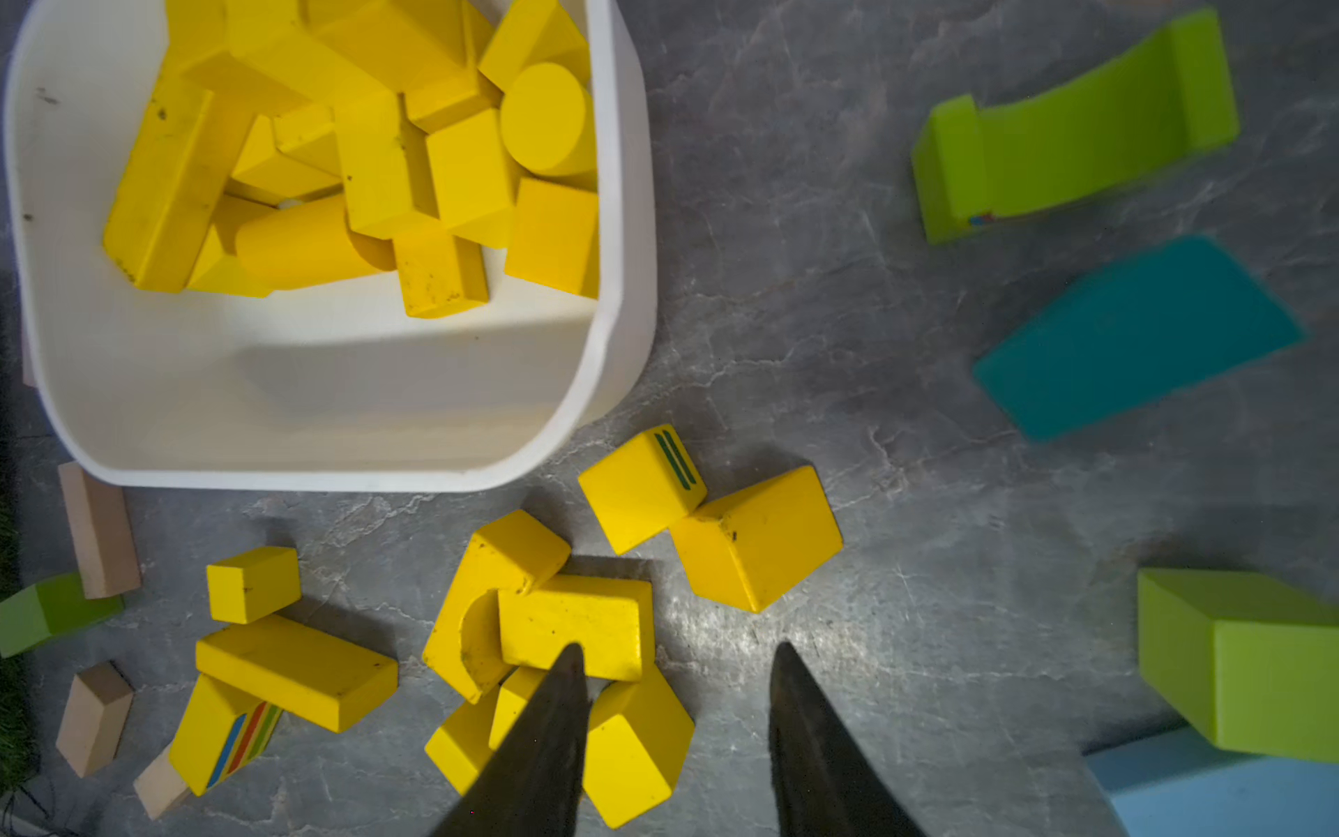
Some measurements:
Operator: How big is the bright yellow painted wooden block @ <323, 678> along its longest side?
Robot: 9.1 cm.
Operator: Depth to the white plastic tub, please.
Robot: 22.4 cm.
Operator: For this image, determine the depth of the bright yellow painted wooden block @ <323, 678>.
Robot: 20.7 cm.
